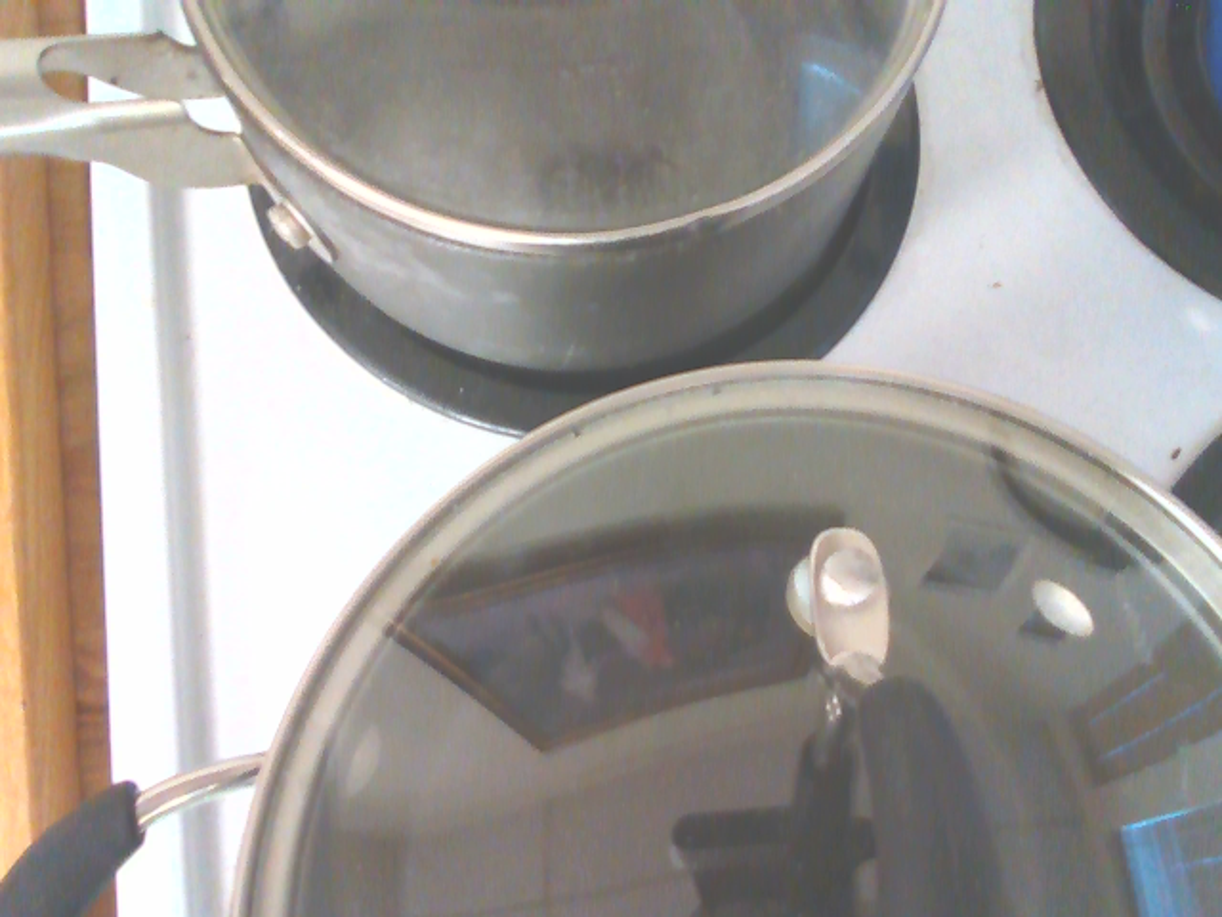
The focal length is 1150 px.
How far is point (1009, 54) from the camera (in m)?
0.35
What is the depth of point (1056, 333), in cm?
33.6
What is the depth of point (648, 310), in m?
0.27
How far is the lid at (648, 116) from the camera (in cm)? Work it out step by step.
Real size ≈ 12.5 cm
Opposite edges: (254, 116), (862, 116)
Size in pixels = 862 − 254 = 608 px
Distance = focal length × real size / size in pixels = 1150 × 12.5 / 608 = 23.6 cm
